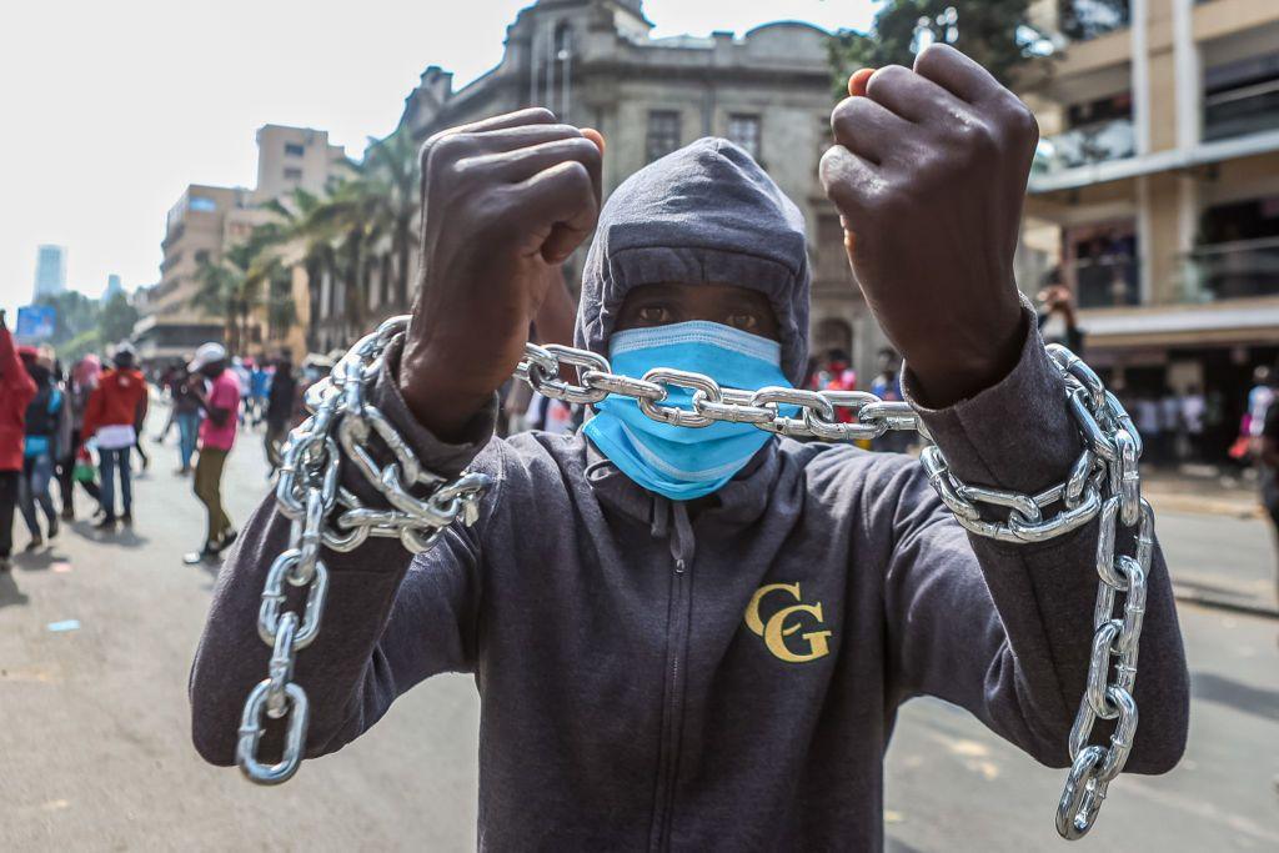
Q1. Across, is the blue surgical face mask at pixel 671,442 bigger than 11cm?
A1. Yes.

